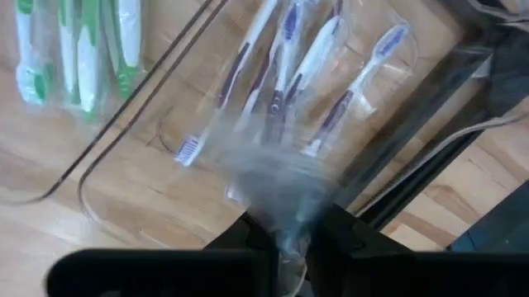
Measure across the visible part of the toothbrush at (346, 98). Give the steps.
True span ≈ 13.9 cm
Edge pixels: (305, 154), (403, 23)
Span in the image = √((403 − 305)² + (154 − 23)²) = 164 px
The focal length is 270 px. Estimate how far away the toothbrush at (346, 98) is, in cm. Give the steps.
Depth = focal length × true span ÷ span in the image = 270 × 13.9 ÷ 164 = 22.9 cm
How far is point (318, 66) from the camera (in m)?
0.216
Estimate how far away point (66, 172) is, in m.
0.262
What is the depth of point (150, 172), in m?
0.269
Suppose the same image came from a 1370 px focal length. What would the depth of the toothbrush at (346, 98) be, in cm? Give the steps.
Depth = focal length × true span ÷ span in the image = 1370 × 13.9 ÷ 164 = 116.1 cm
